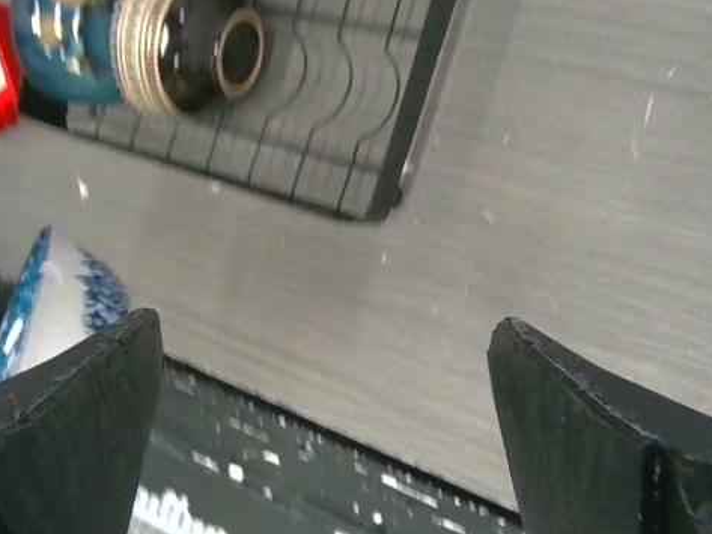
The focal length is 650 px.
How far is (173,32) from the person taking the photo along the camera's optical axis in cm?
37.5

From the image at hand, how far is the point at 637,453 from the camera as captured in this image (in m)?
0.078

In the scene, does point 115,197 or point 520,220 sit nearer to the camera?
point 520,220

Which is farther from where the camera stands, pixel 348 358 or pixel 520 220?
pixel 348 358

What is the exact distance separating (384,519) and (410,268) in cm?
17.7

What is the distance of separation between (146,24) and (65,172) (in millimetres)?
221

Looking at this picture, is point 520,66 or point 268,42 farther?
point 268,42

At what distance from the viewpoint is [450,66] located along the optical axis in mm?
430

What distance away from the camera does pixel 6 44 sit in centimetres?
53.0

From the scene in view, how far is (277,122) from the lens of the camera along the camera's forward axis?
47.4 centimetres

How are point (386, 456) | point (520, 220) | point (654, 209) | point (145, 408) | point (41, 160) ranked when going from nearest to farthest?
1. point (145, 408)
2. point (654, 209)
3. point (520, 220)
4. point (386, 456)
5. point (41, 160)

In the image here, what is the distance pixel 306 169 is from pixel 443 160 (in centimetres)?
10.0

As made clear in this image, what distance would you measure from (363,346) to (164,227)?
0.186 meters

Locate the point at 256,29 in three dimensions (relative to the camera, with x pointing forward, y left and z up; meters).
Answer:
(0.419, 0.065, 0.156)

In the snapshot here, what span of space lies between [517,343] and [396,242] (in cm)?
32.4

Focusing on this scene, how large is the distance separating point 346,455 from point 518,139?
0.811ft

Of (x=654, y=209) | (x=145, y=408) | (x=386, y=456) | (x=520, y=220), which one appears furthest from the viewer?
(x=386, y=456)

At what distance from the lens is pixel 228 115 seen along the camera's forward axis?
487 millimetres

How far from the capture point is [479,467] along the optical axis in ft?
1.432

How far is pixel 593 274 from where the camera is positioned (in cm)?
40.7

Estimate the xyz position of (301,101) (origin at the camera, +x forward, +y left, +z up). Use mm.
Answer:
(467, 39, 120)

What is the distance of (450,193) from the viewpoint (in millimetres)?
434

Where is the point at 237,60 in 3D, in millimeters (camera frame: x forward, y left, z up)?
(414, 77, 133)
